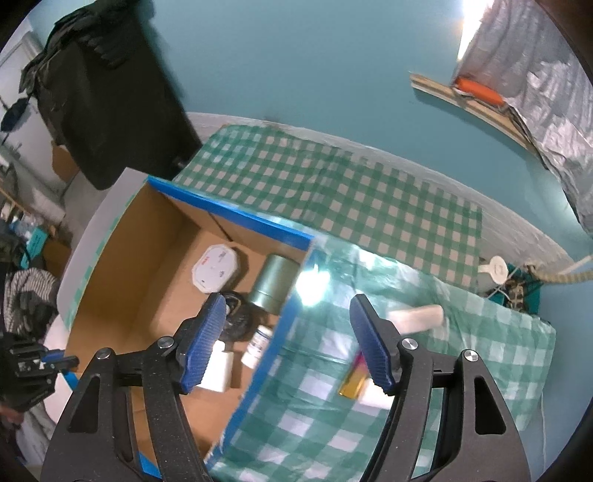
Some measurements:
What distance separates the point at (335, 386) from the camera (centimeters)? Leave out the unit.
22.3
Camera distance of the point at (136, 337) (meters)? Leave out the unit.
0.271
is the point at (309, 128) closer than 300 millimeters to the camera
No
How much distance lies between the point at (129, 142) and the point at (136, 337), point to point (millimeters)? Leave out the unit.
917
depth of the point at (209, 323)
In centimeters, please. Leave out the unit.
9.1
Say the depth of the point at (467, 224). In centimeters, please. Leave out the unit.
59.7
